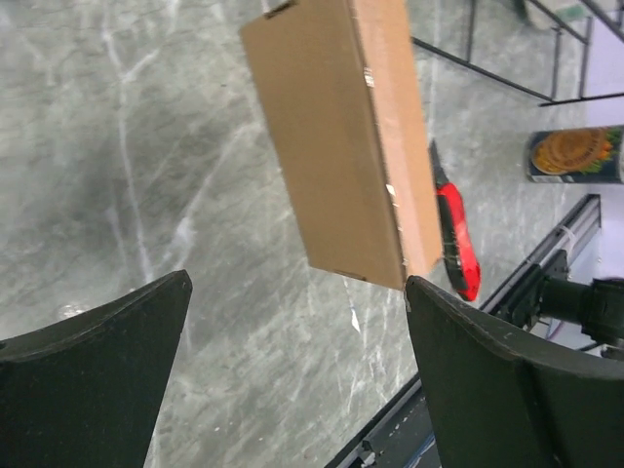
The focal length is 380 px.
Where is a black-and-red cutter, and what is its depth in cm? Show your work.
Location: (462, 267)
Opposite edges: (431, 143), (471, 300)
Size in pixels = sqrt((471 - 431)^2 + (300 - 143)^2) = 162 px
Actual size ≈ 18.5 cm
Depth = focal length * actual size / size in pixels = 380 * 18.5 / 162 = 43.4 cm
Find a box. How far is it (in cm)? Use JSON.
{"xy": [332, 67], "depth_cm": 20.6}
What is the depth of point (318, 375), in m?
0.336
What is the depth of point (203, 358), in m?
0.265
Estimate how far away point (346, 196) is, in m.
0.243
